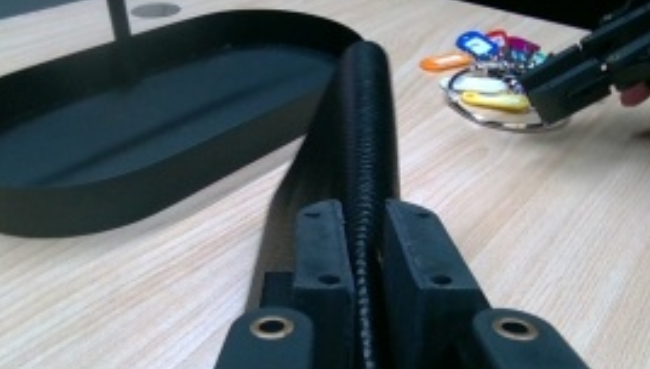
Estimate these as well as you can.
The spot at (333, 40) sits 43.7 cm from the camera.
The distance from the camera to the spot at (61, 37) is 47.5 cm.
In camera coordinates, the spot at (301, 333) has a depth of 6.9 cm.
Between the spot at (117, 61) and the long black strap located at (367, 144), the one closer to the camera is the long black strap located at (367, 144).
Relative to the camera, the spot at (442, 190) sits at a depth of 30.0 cm.
